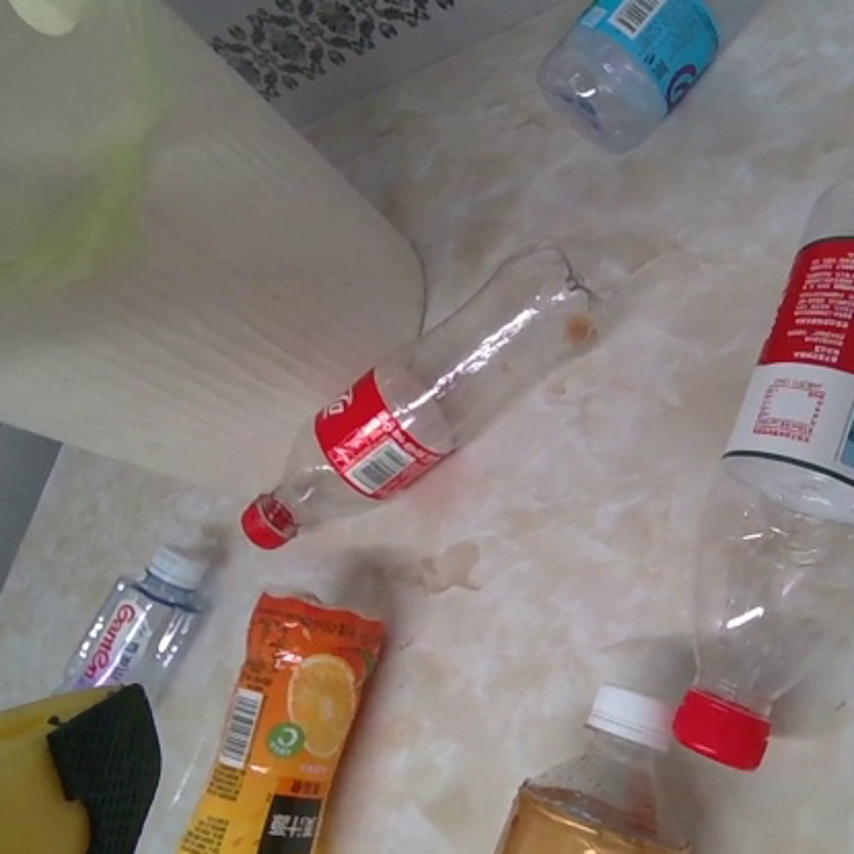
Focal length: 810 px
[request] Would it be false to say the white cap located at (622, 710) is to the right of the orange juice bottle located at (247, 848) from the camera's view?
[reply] no
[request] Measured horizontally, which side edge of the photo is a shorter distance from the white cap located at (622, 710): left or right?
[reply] right
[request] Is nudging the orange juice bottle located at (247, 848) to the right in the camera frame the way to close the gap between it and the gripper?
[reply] yes
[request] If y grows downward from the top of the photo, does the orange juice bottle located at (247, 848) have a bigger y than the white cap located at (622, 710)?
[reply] yes
